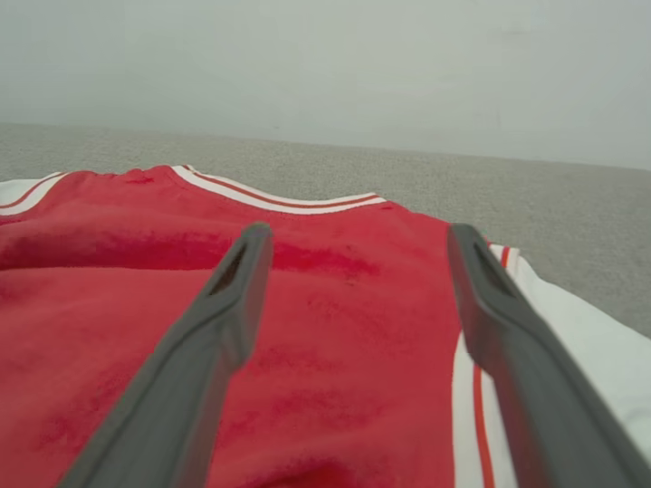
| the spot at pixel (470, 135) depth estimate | 52.6 cm |
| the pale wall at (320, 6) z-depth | 46.2 cm |
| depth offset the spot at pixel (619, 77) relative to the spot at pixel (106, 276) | 22.0 cm |
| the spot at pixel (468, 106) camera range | 50.4 cm |
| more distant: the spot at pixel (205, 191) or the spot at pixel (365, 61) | The spot at pixel (365, 61) |
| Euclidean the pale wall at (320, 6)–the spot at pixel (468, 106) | 20.4 cm |
